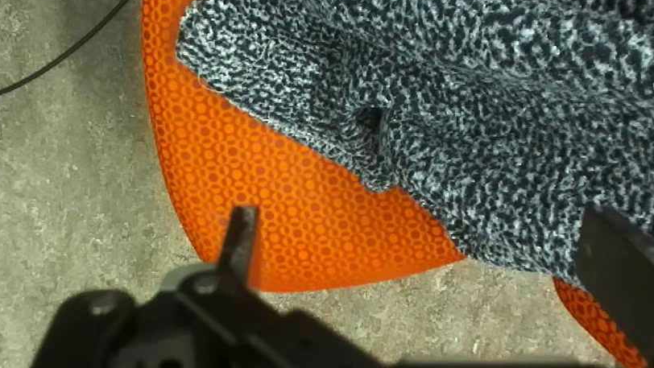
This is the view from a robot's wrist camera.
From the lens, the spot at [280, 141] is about 747 millimetres away.
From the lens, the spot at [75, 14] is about 1099 millimetres away.
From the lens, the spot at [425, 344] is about 1563 millimetres away.
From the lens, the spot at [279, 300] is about 1427 millimetres away.
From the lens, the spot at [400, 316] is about 1514 millimetres away.
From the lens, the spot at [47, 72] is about 1124 millimetres away.
